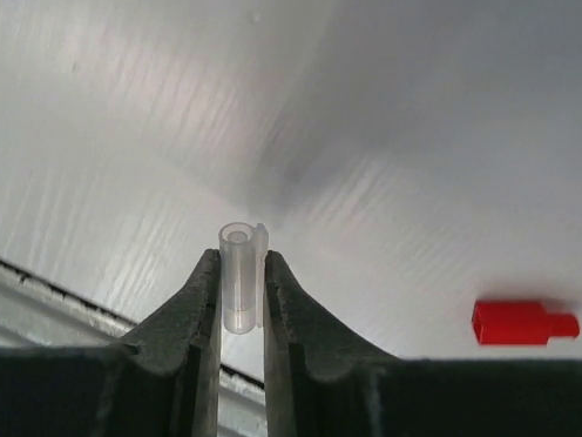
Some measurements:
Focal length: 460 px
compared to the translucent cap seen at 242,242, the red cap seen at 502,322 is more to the right in this shot.
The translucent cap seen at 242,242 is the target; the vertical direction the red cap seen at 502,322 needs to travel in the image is up.
